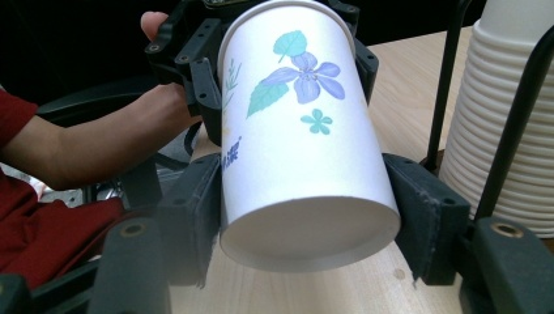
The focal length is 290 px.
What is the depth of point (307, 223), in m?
0.067
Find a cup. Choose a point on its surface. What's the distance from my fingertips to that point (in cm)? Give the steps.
Where the fingertips would meet: at (299, 173), depth: about 11.2 cm
Cup: at (310, 212), depth: about 6.3 cm
Ahead = object depth - fingertip depth = 6.3 - 11.2 = -4.9 cm
Right of the fingertips: about -0.1 cm
Down from the fingertips: about 0.6 cm
Straight-line distance = sqrt(ahead^2 + right^2 + down^2) = sqrt((-4.9)^2 + (-0.1)^2 + 0.6^2) = 4.9 cm
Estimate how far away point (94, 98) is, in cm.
40.5
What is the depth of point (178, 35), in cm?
16.1
